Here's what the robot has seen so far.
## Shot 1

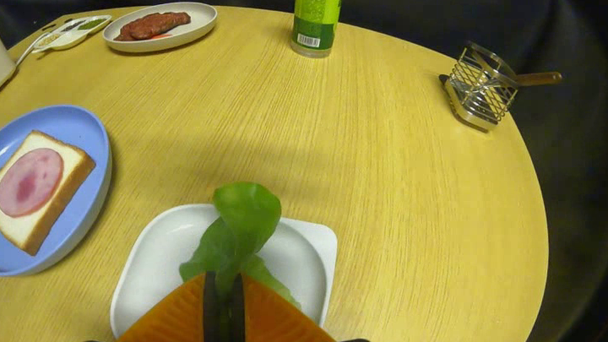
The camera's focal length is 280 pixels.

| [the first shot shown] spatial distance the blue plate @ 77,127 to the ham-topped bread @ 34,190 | 9.8 cm |
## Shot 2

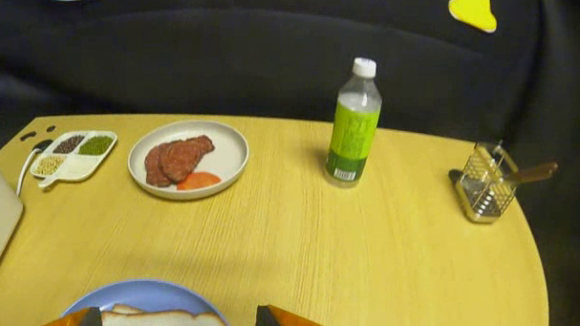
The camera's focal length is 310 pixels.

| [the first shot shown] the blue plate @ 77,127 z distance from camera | 20.8 cm |
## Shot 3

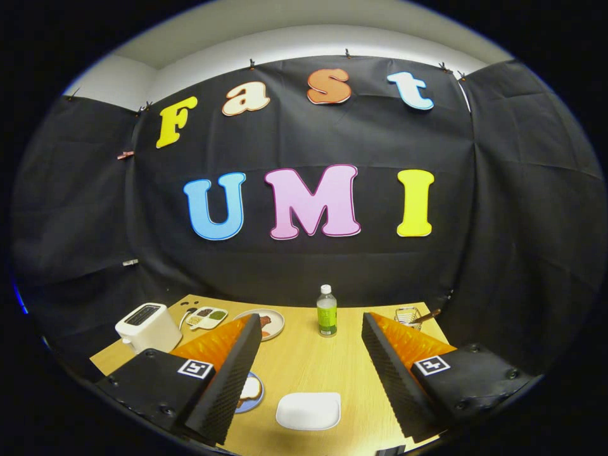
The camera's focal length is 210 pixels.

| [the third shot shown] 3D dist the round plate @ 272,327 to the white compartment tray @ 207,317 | 27.9 cm |
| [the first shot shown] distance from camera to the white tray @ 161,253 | 17.5 cm |
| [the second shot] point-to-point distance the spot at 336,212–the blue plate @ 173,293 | 25.8 cm |
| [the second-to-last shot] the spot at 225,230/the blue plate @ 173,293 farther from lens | the spot at 225,230 |
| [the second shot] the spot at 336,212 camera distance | 44.5 cm |
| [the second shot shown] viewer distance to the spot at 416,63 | 63.6 cm |
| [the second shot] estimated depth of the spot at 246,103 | 68.6 cm |
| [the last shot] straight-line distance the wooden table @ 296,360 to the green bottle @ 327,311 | 20.0 cm |
